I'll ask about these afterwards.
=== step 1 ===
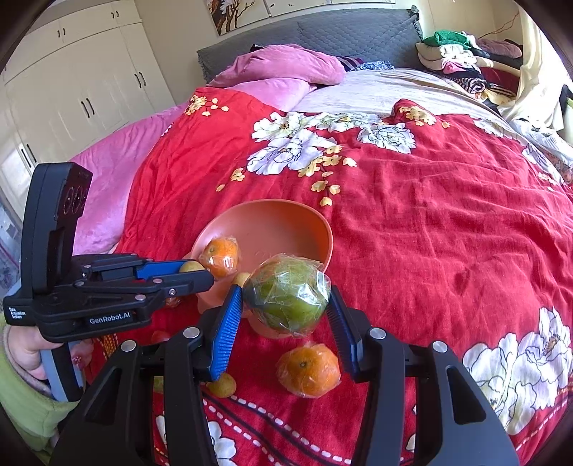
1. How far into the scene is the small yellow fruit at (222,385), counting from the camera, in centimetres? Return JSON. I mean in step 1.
{"result_cm": 13.7}
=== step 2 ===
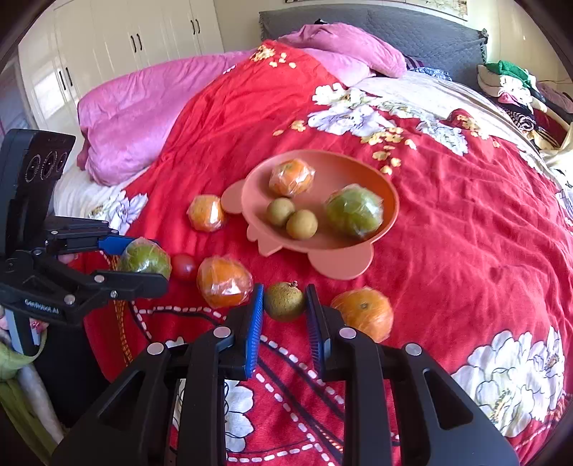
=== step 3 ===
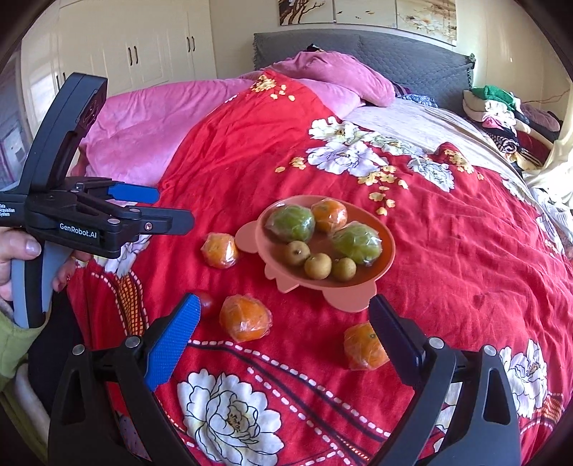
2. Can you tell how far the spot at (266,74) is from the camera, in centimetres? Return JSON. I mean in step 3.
{"result_cm": 45.9}
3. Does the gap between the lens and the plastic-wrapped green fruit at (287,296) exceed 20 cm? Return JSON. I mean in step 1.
{"result": false}
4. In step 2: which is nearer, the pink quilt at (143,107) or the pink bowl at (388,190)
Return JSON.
{"result": "pink bowl"}
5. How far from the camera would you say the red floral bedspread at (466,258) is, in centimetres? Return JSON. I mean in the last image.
{"result_cm": 20.1}
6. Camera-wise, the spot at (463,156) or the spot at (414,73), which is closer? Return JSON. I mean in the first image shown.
{"result": "spot at (463,156)"}
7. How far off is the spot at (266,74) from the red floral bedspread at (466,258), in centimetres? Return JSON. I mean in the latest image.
{"result_cm": 58.6}
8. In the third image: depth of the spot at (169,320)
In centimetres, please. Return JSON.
{"result_cm": 8.4}
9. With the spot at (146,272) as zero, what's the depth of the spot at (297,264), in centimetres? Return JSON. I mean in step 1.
{"result_cm": -5.5}
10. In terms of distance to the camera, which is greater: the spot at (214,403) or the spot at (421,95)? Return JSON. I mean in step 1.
{"result": "spot at (421,95)"}
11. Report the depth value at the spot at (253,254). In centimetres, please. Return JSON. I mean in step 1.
{"result_cm": 23.4}
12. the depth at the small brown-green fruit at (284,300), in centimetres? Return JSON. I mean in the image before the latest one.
{"result_cm": 10.9}
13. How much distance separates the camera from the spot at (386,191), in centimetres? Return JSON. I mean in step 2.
{"result_cm": 19.0}
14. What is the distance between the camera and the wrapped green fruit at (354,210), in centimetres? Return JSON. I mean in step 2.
{"result_cm": 16.2}
